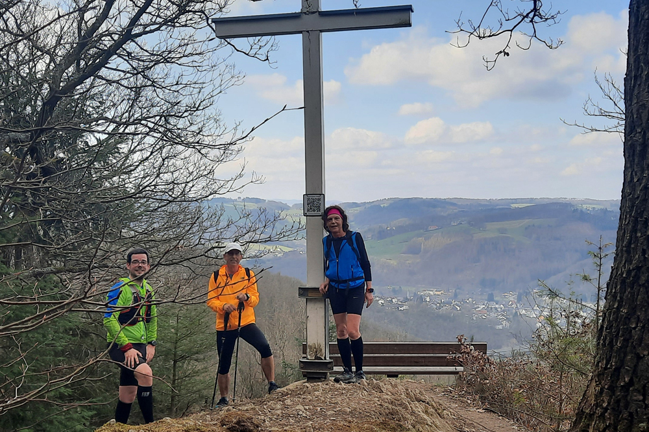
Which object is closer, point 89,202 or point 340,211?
point 340,211

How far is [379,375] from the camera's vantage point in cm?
749

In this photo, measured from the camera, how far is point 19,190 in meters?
5.93

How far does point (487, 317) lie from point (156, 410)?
6588 millimetres

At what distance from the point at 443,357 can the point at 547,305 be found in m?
1.75

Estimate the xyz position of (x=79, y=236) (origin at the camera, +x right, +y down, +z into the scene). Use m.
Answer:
(-2.99, 0.25, 6.82)

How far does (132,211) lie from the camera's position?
339 inches

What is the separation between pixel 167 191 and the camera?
825cm

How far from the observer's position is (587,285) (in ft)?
19.0

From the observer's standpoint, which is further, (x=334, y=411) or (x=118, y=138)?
(x=118, y=138)

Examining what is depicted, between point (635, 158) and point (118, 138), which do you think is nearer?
point (635, 158)

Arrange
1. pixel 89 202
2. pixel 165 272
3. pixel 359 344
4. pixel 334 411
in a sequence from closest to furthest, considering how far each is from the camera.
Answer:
pixel 334 411, pixel 359 344, pixel 89 202, pixel 165 272

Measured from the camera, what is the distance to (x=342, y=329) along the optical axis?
17.5 ft

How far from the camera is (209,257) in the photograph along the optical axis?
321 inches

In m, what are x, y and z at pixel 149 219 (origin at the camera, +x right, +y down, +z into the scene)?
(-2.78, 0.06, 8.89)

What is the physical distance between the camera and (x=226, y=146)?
845cm

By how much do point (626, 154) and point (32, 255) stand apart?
7.26m

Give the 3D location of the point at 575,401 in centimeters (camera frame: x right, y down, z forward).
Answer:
(211, 156, 469)

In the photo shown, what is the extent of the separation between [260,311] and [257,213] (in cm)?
857

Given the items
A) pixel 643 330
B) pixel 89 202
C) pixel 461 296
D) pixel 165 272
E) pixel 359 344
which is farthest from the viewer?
pixel 461 296

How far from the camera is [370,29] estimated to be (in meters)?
5.55

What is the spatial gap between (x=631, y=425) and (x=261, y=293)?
12.6 meters

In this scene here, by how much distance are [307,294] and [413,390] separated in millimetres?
1380
